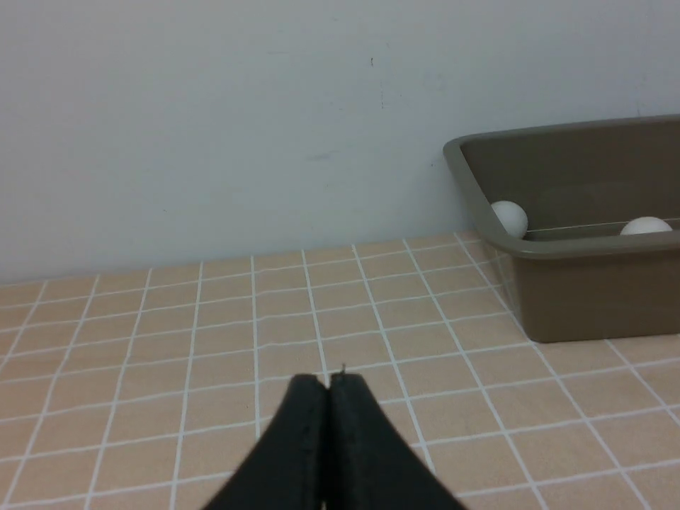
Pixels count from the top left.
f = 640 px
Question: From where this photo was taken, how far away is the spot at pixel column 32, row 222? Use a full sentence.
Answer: From where the picture was taken, the spot at pixel column 32, row 222 is about 56.0cm away.

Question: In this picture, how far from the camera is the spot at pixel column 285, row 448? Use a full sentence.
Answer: From where the picture was taken, the spot at pixel column 285, row 448 is about 8.7cm away.

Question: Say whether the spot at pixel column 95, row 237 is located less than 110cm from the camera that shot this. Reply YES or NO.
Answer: YES

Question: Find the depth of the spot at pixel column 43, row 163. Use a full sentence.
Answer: As far as I can tell, the spot at pixel column 43, row 163 is 53.4cm from the camera.

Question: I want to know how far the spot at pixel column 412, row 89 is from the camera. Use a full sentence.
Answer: The distance between the lens and the spot at pixel column 412, row 89 is 54.1cm.

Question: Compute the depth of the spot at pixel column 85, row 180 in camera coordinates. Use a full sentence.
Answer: Relative to the camera, the spot at pixel column 85, row 180 sits at a depth of 54.7cm.

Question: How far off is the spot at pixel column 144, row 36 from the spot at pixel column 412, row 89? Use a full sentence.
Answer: distance from the spot at pixel column 412, row 89 to the spot at pixel column 144, row 36 is roughly 21.9cm

